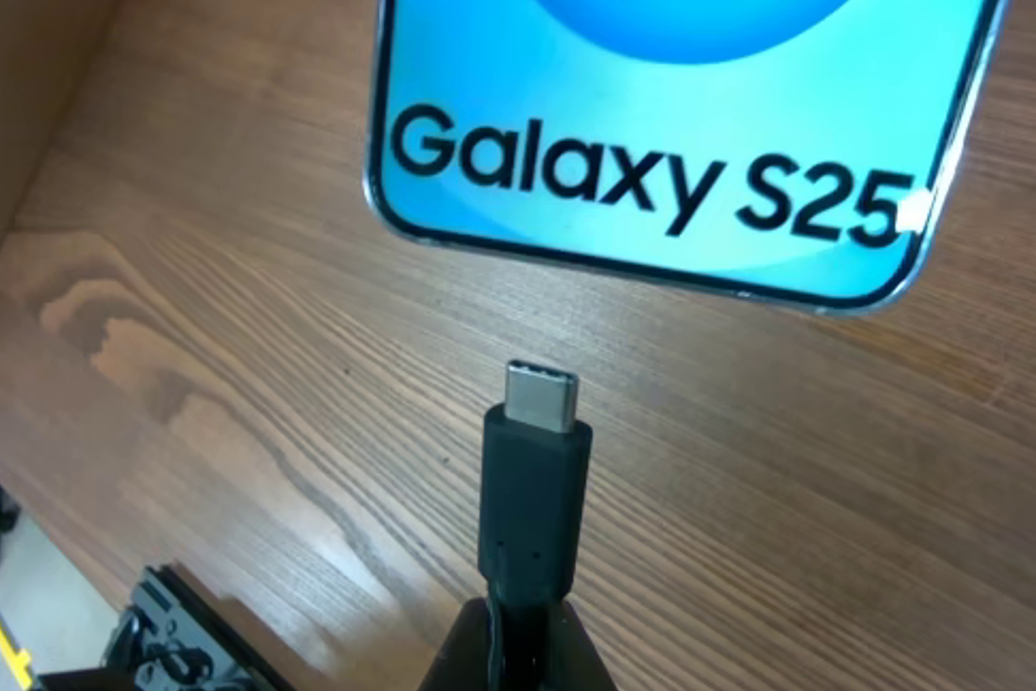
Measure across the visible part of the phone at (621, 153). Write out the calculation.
Physical size ≈ 6.8 cm
Endpoints: (369, 153), (960, 153)
Size in the image = 960 - 369 = 591 px
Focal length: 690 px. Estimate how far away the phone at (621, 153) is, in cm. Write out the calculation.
Distance = focal length * physical size / size in the image = 690 * 6.8 / 591 = 7.9 cm
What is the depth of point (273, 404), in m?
0.507
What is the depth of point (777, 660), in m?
0.342
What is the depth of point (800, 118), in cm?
7.7
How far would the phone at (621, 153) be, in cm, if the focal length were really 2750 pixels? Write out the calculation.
Distance = focal length * physical size / size in the image = 2750 * 6.8 / 591 = 31.6 cm
